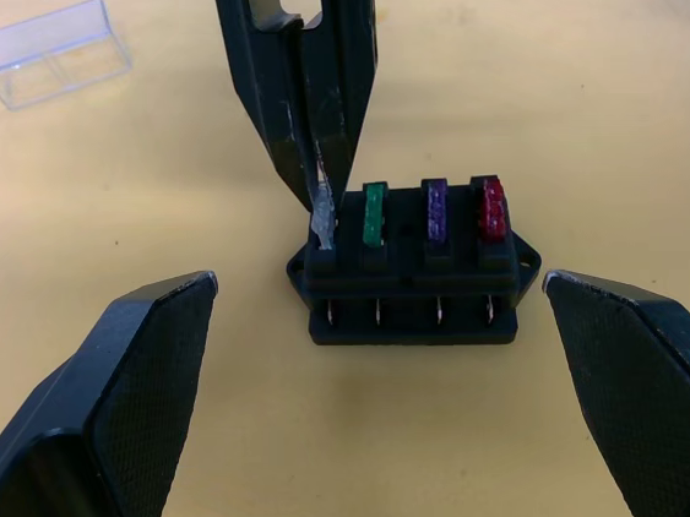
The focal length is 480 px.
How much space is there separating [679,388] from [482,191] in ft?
0.280

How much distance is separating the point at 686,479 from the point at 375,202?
97mm

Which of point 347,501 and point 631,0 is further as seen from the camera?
point 631,0

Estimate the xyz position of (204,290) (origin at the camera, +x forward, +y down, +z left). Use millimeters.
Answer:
(98, 7, 29)

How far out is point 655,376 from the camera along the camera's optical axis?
6.9cm

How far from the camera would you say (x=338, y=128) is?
111 millimetres

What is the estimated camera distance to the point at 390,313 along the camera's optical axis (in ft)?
0.478

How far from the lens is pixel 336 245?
0.138 m

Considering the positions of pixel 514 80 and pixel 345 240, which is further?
pixel 514 80

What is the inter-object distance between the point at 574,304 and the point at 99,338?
0.272 feet

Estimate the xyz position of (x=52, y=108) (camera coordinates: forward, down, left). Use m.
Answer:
(0.229, -0.073, 0.143)

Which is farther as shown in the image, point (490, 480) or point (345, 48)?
point (490, 480)

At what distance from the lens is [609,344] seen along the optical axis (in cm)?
8.0

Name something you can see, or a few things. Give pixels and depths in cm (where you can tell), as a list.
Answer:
- clear cover (55,53)
- green fuse (373,212): 13.9 cm

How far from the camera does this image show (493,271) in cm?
13.1

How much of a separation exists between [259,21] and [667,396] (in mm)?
98

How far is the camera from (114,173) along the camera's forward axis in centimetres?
20.4

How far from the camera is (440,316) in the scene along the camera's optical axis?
0.142m
